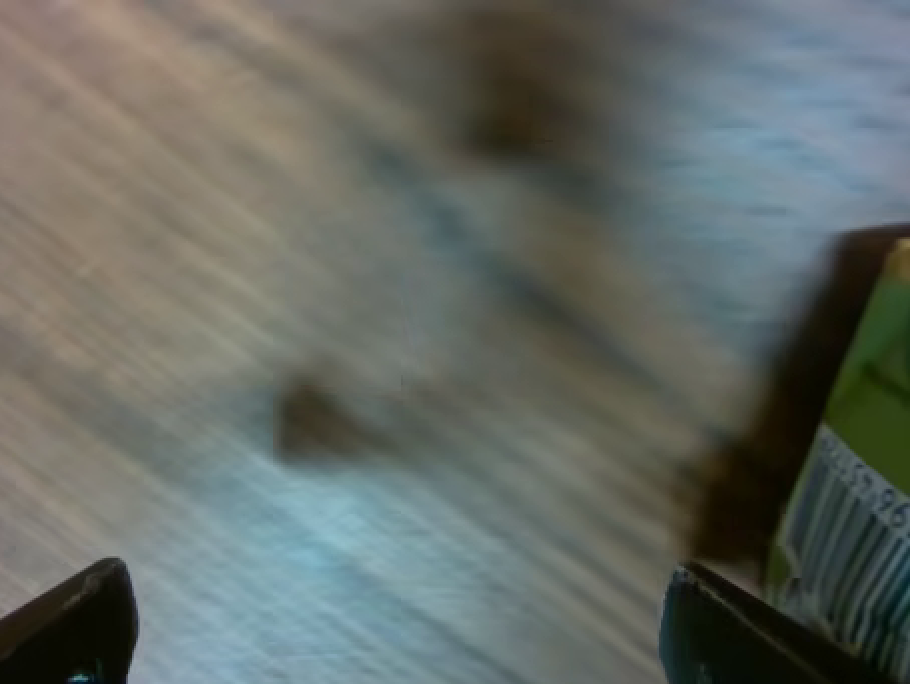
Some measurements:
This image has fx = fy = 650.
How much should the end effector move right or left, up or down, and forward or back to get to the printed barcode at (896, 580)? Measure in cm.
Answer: right: 6 centimetres, up: 2 centimetres and back: 1 centimetre
